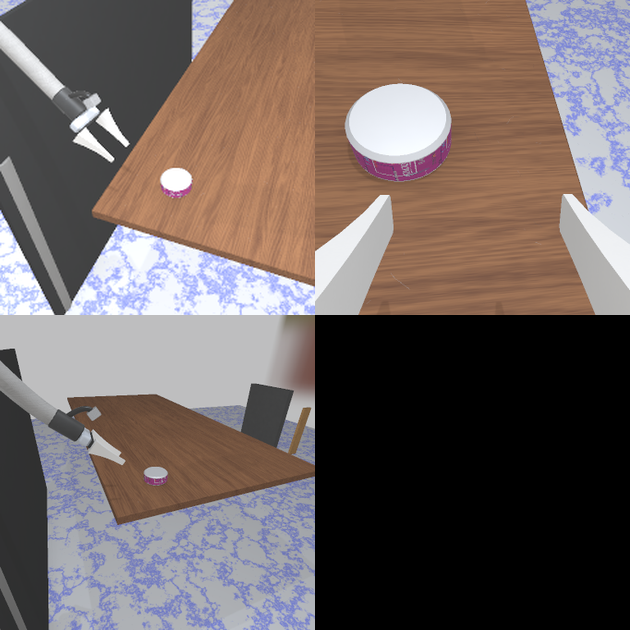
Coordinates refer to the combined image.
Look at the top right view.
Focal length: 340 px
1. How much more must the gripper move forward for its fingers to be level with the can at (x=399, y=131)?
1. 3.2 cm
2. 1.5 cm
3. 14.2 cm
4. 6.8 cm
3.
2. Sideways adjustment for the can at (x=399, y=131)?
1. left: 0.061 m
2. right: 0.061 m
1.
